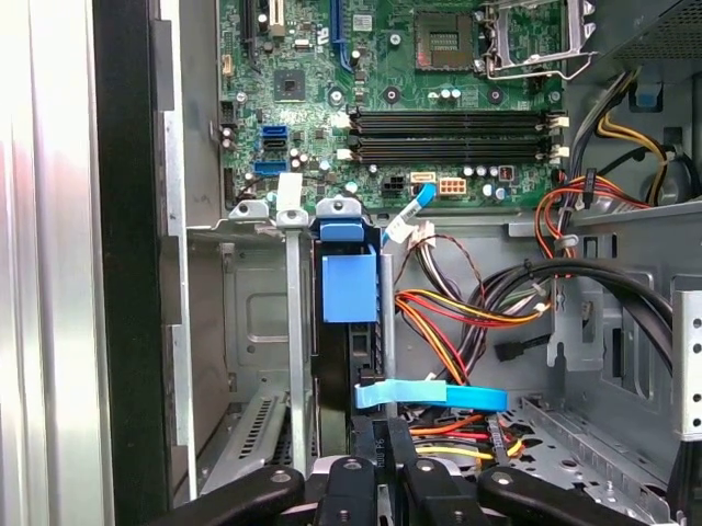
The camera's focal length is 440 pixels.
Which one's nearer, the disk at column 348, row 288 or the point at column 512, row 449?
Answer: The disk at column 348, row 288.
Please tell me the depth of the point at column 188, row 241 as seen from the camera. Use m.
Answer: 0.162 m.
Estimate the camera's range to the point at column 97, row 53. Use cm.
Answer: 14.4 cm.
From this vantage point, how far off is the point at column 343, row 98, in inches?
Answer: 12.0 in.
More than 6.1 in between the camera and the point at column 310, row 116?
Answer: Yes.
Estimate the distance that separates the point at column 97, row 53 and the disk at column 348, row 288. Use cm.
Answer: 11.8 cm.
